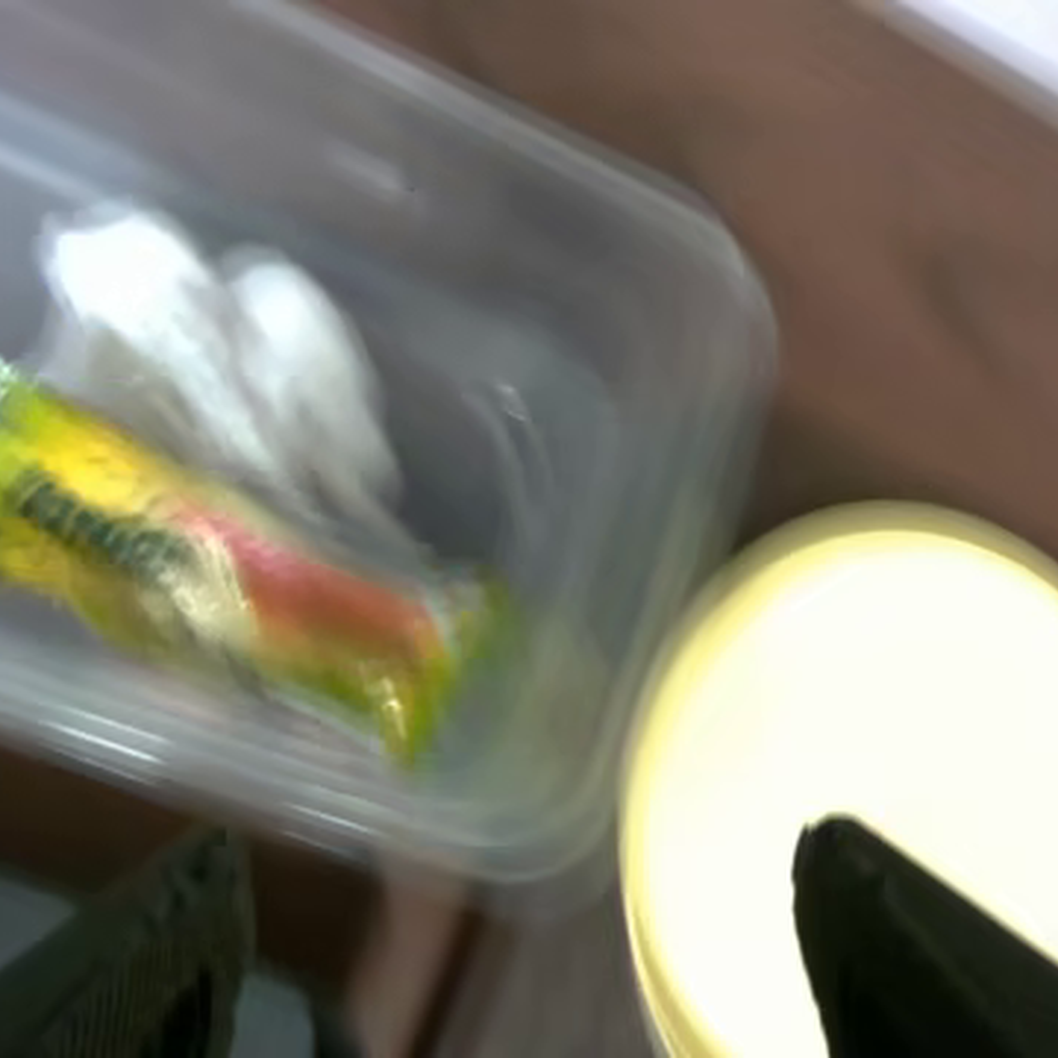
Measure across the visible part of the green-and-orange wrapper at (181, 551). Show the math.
Physical size ≈ 4.3 cm
Edges: (136, 650), (215, 480)
Size in pixels = √((215 - 136)² + (650 - 480)²) = 187 px
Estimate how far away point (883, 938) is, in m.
0.068
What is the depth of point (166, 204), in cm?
26.2
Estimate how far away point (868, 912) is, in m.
0.071
